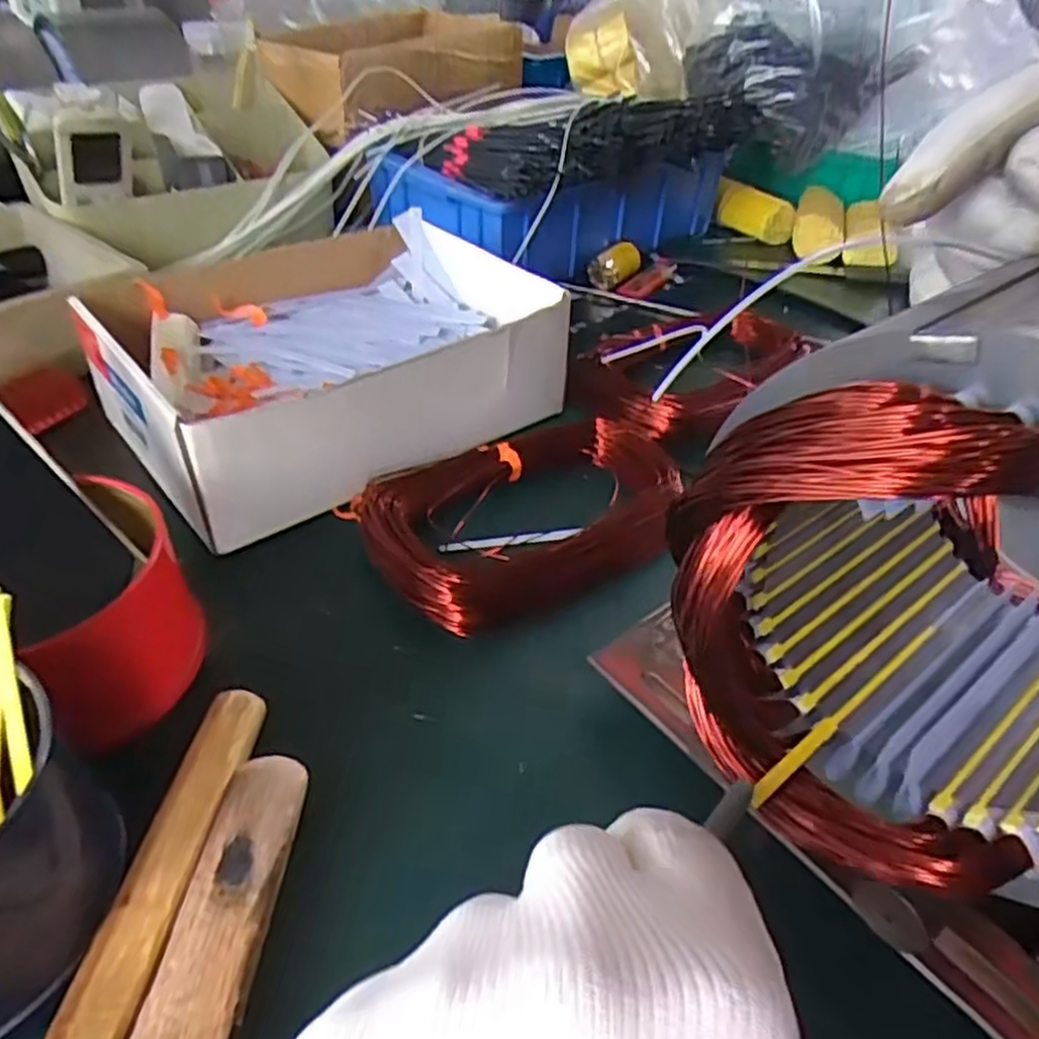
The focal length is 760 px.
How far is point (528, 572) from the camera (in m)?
0.386
